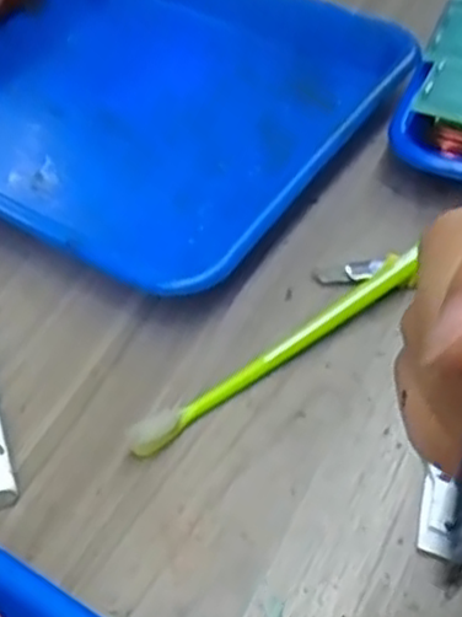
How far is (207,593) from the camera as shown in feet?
1.032

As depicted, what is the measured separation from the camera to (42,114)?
1.739ft

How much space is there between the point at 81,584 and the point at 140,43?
39.3 cm

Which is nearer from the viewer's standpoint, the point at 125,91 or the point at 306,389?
the point at 306,389

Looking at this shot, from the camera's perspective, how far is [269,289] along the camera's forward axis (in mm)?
423

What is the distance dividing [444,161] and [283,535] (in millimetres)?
212

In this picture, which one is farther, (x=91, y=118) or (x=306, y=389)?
(x=91, y=118)

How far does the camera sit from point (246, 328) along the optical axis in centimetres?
40.7

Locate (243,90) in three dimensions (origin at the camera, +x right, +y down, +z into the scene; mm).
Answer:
(8, -139, 538)

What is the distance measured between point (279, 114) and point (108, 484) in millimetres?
259

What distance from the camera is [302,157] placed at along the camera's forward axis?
46.1 cm

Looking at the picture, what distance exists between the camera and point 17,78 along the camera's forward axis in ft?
1.830

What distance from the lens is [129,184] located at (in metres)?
0.482

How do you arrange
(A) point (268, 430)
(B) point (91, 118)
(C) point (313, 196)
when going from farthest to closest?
(B) point (91, 118), (C) point (313, 196), (A) point (268, 430)

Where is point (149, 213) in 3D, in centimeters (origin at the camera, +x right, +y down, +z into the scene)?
(-4.6, -5.3, 46.2)

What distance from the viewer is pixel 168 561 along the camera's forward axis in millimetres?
323

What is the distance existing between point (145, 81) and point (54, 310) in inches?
8.59

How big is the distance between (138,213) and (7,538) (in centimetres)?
20.4

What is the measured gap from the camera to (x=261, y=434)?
14.23 inches

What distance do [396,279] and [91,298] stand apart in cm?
15.0

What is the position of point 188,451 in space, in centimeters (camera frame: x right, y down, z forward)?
(-1.8, 6.2, 35.6)

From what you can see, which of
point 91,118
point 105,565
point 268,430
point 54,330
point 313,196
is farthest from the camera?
point 91,118

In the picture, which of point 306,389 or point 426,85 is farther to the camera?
point 426,85
